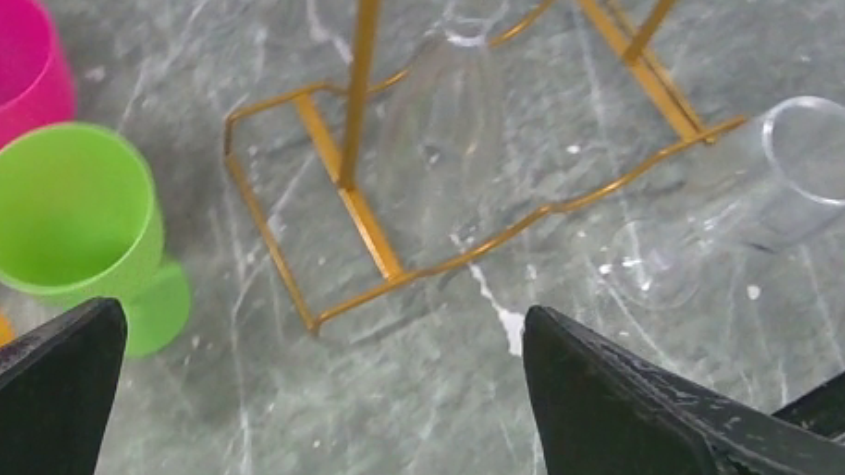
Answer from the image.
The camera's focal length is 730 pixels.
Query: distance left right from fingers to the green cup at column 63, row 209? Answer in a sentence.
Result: The horizontal offset in the image from the tool tip to the green cup at column 63, row 209 is 14.4 cm left.
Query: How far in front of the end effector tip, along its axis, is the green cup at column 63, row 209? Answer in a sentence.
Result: To be level with the green cup at column 63, row 209, the gripper must still advance 17.1 cm.
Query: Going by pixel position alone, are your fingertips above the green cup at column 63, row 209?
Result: No.
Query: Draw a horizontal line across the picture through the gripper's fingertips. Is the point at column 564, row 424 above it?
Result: No.
